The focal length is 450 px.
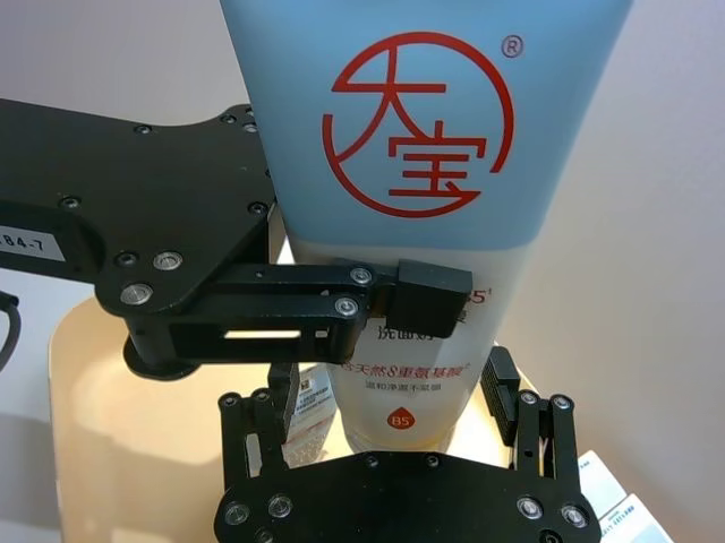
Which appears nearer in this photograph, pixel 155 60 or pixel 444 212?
pixel 444 212

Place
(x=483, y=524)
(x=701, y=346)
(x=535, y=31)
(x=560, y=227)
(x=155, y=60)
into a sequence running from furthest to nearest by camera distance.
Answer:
1. (x=155, y=60)
2. (x=560, y=227)
3. (x=701, y=346)
4. (x=483, y=524)
5. (x=535, y=31)

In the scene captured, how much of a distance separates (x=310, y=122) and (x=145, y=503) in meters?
0.33

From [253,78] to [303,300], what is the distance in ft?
0.18

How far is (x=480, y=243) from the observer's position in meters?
0.11

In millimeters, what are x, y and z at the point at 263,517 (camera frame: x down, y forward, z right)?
(60, 107, -25)

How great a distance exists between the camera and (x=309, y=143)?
0.324 feet

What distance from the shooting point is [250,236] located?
0.11 meters

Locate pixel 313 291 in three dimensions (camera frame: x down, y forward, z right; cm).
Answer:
(0.5, 11.4, -1.3)

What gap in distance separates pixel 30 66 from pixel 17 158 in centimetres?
54.4

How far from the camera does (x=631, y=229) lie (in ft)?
1.00

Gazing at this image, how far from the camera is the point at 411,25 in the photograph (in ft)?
0.27

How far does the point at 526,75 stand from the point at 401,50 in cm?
2.5

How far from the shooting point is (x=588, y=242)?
33.2cm

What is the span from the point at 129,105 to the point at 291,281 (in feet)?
1.80

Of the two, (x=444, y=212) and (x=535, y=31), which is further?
(x=444, y=212)

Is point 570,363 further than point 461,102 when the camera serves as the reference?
Yes

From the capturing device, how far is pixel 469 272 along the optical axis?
116mm

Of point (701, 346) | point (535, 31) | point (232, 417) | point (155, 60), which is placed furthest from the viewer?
point (155, 60)

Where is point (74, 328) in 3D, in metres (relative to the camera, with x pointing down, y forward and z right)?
(0.044, 0.342, -0.225)

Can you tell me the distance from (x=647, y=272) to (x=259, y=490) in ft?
0.96

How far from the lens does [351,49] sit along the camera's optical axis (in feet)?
0.28

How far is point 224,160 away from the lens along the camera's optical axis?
4.76 inches
